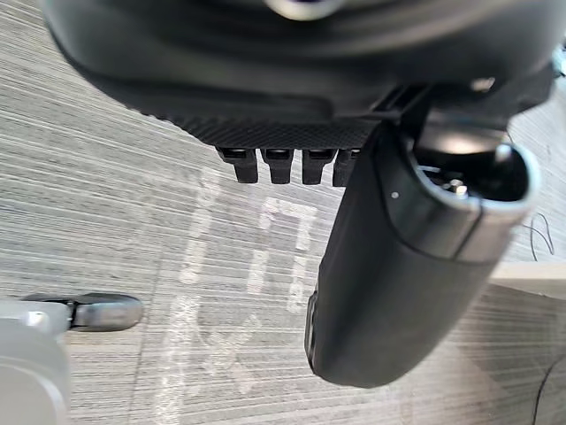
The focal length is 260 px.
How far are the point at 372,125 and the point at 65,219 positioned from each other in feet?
2.024

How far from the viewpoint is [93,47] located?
1.56 inches

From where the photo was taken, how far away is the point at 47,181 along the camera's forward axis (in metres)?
0.480

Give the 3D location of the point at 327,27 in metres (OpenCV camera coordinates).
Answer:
(0.004, -0.027, 0.036)

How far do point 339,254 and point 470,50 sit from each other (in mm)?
42

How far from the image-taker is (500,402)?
1.104 m

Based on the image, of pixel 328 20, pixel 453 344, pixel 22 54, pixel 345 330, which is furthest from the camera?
pixel 453 344

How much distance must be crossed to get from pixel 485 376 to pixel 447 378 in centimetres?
24.5

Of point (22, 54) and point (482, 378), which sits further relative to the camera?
point (482, 378)

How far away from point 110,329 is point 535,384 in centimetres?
176.5

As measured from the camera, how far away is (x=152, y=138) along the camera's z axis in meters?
0.579

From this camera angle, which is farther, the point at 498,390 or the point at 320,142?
the point at 498,390

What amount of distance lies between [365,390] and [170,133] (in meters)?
0.874

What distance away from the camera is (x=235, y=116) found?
0.170 feet

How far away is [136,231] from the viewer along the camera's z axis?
0.544 metres

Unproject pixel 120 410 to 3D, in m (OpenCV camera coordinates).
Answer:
(-0.339, 0.353, 0.501)

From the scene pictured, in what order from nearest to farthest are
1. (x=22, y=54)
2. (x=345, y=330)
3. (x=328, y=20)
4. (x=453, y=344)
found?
(x=328, y=20)
(x=345, y=330)
(x=22, y=54)
(x=453, y=344)

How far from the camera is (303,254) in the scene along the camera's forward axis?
74.1cm

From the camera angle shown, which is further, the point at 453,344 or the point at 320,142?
the point at 453,344

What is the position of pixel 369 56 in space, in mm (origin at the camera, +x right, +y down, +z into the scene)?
(10, -25, 39)

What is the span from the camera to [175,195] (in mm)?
589

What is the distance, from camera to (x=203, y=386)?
0.580 meters

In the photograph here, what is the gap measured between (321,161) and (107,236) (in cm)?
56.0
